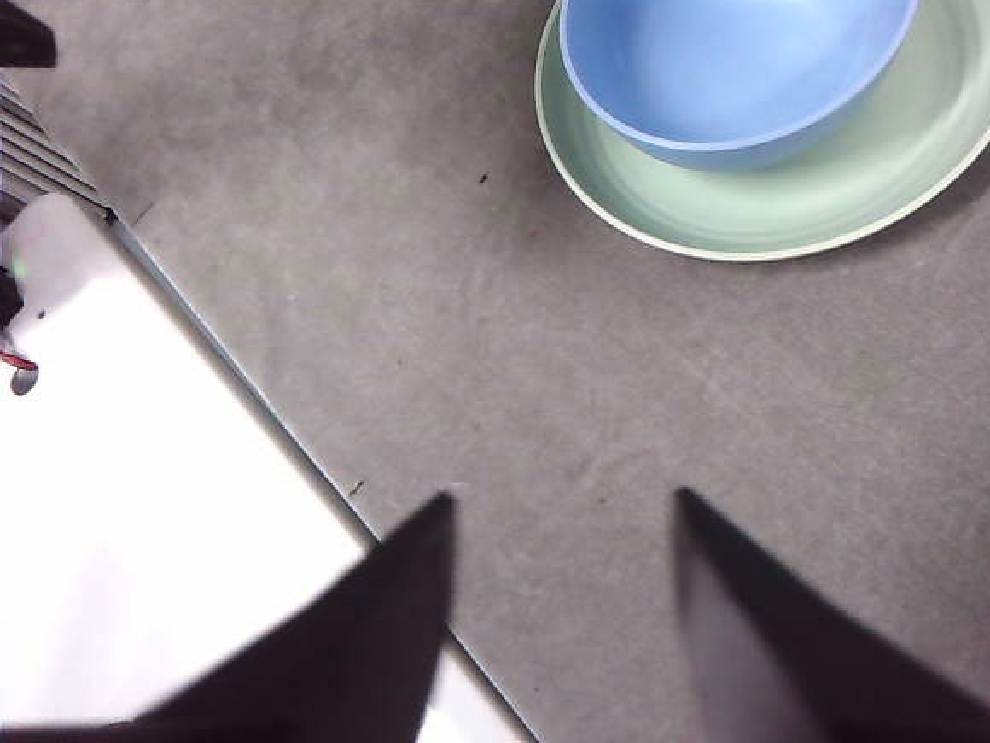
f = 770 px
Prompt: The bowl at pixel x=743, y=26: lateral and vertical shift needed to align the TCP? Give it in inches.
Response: right 3.2 inches; up 2.9 inches

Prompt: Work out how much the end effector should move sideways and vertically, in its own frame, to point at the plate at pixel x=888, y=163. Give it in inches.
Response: right 5.0 inches; up 0.9 inches

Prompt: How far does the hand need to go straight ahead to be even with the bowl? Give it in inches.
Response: 10.6 inches

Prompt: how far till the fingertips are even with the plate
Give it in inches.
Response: 7.9 inches

